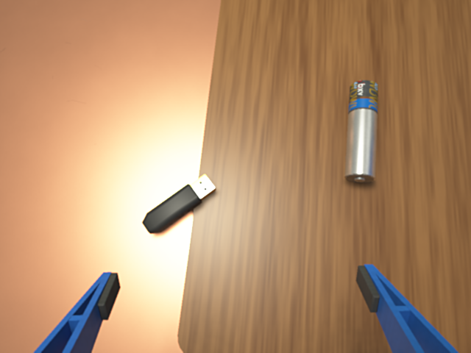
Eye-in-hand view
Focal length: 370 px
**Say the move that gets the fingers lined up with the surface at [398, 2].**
right: 12.4 cm; up: 8.8 cm

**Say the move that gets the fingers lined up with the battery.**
right: 7.9 cm; up: 1.4 cm

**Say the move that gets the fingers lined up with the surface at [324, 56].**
right: 6.6 cm; up: 5.3 cm

